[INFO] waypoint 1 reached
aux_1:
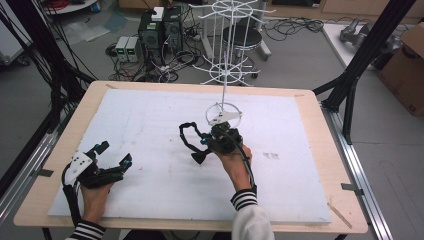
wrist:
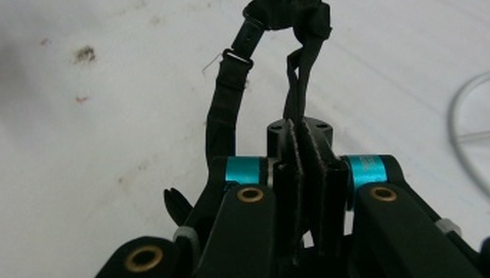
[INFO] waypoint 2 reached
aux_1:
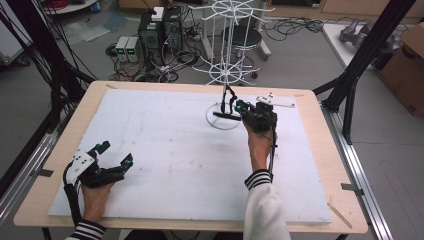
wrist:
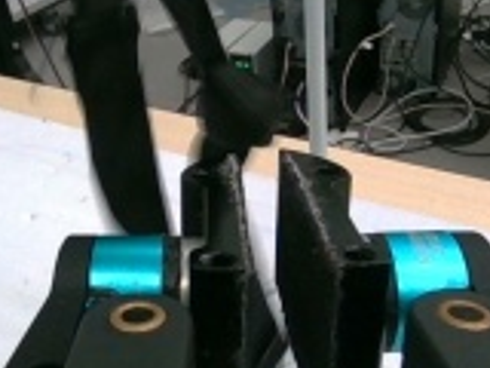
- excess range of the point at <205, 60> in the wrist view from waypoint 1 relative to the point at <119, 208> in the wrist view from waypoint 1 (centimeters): 6.5
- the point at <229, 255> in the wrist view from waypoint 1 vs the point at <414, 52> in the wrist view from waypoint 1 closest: point at <229, 255> in the wrist view from waypoint 1
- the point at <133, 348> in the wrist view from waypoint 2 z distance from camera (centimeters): 6.2
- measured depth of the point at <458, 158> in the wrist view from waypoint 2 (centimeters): 162.0
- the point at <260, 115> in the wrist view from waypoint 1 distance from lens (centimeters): 23.5
